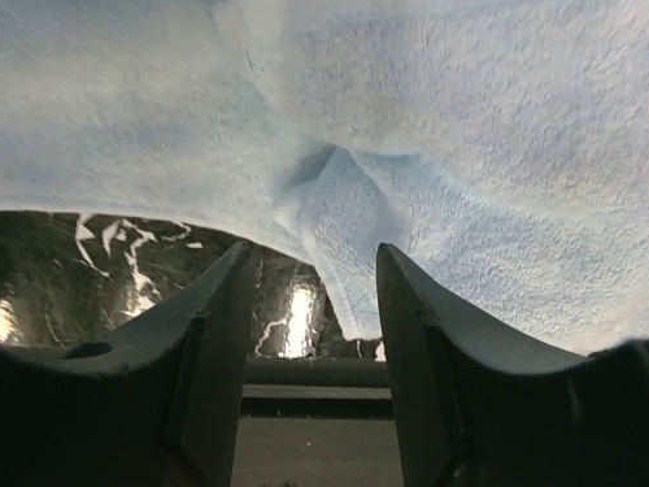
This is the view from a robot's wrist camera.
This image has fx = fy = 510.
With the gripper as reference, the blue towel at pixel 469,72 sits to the right.
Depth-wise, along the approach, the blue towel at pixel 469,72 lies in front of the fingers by 6 cm.
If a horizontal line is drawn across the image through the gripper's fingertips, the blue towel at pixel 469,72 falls above it.
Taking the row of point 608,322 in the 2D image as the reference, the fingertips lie above it.
